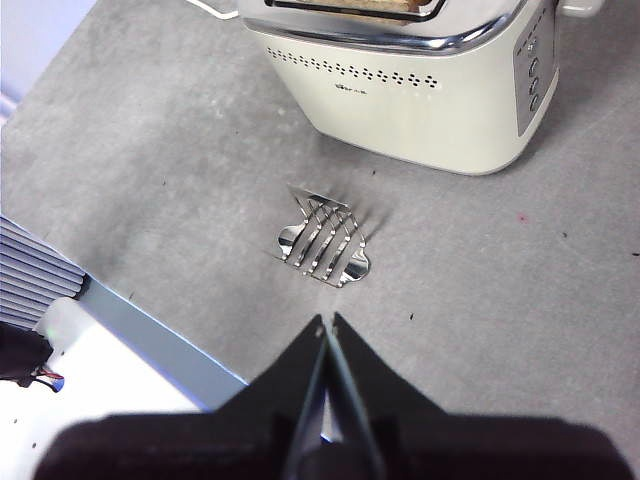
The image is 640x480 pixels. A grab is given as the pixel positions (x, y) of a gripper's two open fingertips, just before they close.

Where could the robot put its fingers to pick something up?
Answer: [[314, 218], [328, 196]]

